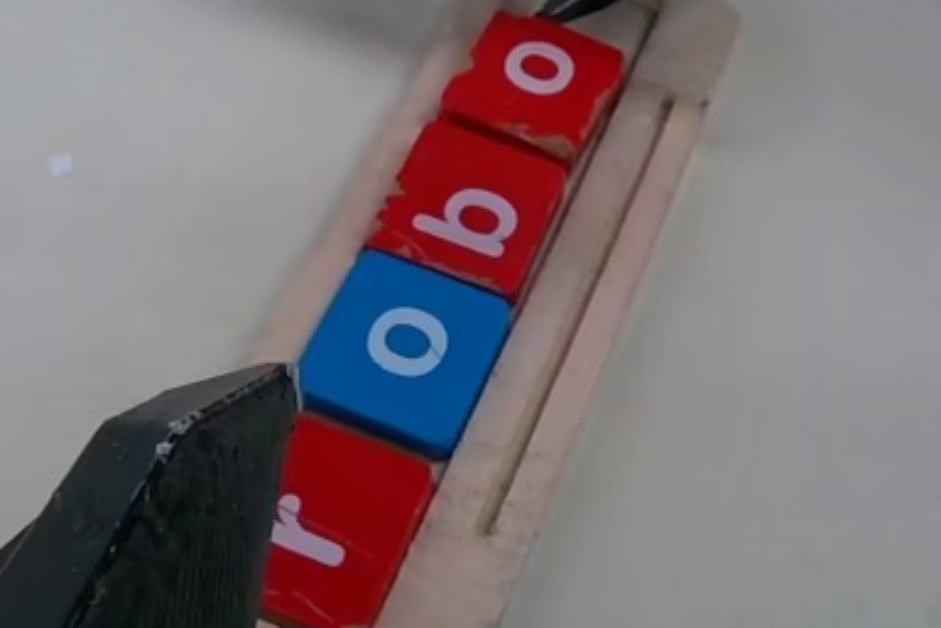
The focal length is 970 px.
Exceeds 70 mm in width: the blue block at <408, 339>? nope
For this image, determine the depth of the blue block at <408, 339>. Roughly 0.17 m.
